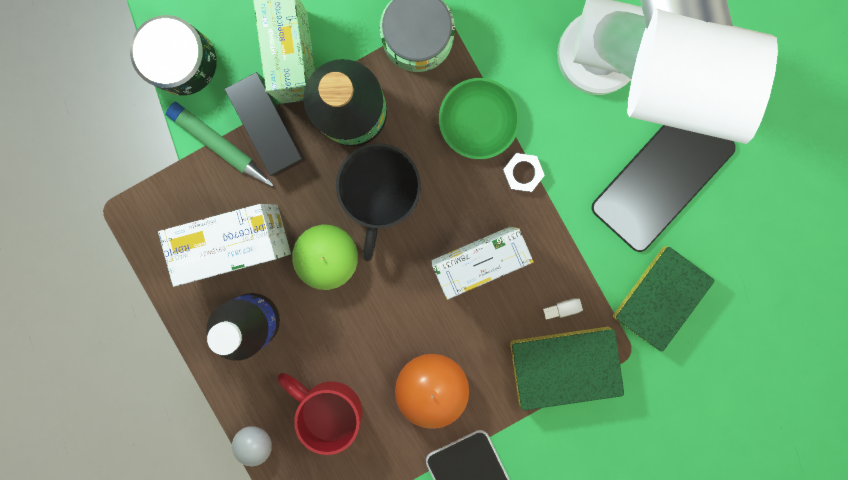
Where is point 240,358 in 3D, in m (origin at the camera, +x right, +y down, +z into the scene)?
(-0.183, 0.118, 1.462)

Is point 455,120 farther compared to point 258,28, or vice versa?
point 455,120

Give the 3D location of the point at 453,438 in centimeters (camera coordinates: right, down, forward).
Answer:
(3.2, 21.7, 160.9)

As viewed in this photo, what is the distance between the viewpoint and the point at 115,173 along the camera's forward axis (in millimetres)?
2319

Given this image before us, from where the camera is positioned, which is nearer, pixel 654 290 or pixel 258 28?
pixel 258 28

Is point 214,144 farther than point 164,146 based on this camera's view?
No

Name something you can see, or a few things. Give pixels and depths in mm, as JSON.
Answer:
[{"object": "mug", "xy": [324, 414], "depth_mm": 1604}, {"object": "bottle", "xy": [345, 102], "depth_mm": 1302}]

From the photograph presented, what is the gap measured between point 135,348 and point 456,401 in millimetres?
923

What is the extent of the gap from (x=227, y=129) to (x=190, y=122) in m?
0.042

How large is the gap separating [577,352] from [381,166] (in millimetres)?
292

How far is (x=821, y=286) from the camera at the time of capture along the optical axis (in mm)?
1605

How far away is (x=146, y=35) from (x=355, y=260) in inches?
12.52

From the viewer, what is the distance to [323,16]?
5.249 feet

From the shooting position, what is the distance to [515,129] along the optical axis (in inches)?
62.09

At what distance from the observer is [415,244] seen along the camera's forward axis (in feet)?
5.264

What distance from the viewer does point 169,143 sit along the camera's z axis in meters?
2.318

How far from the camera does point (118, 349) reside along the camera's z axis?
2.325 m

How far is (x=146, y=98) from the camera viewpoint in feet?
7.601
